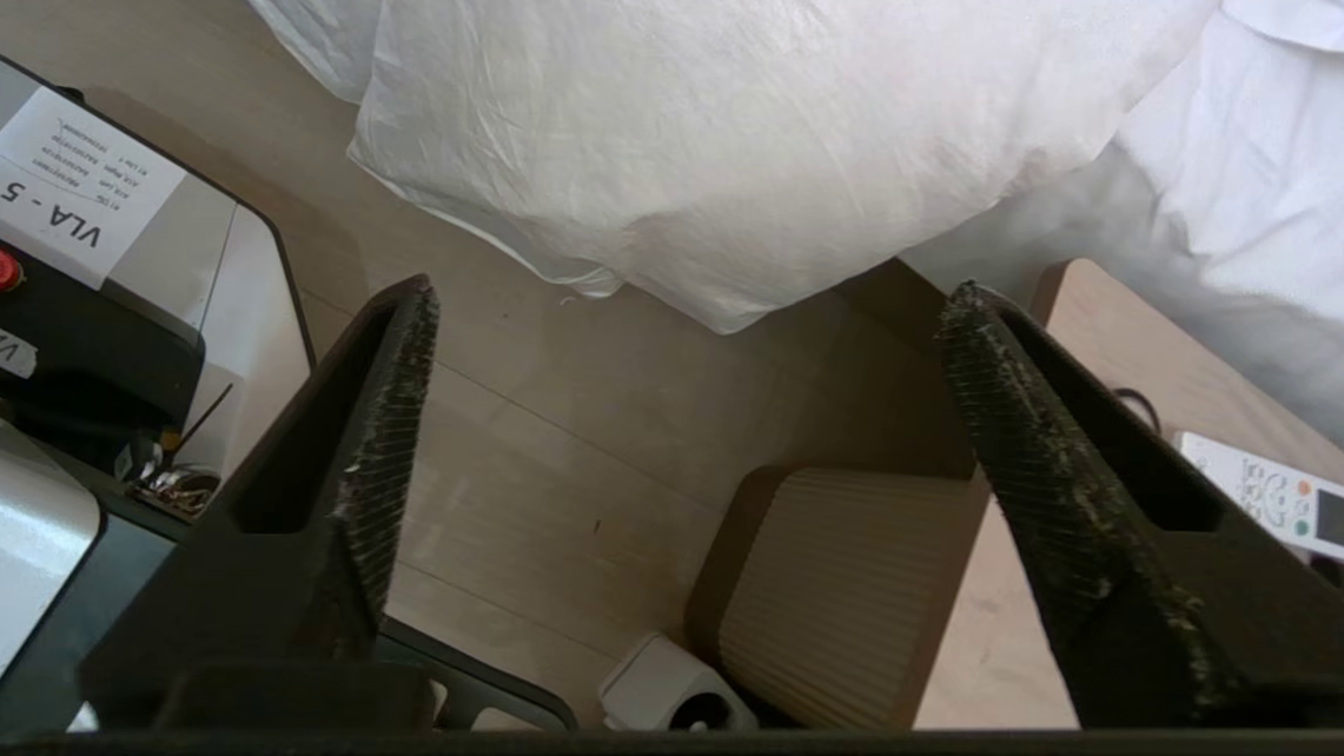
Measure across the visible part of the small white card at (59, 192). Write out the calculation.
True span ~ 9.9 cm
Edge pixels: (25, 250), (102, 121)
Apparent span = sqrt((102 - 25)**2 + (250 - 121)**2) = 150 px
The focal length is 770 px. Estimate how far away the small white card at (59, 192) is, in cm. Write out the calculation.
Depth = focal length * true span / apparent span = 770 * 9.9 / 150 = 50.8 cm
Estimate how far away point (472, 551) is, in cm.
82.8
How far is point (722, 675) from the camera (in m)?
0.783
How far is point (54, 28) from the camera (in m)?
0.730
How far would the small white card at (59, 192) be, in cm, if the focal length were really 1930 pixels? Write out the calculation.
Depth = focal length * true span / apparent span = 1930 * 9.9 / 150 = 127.4 cm
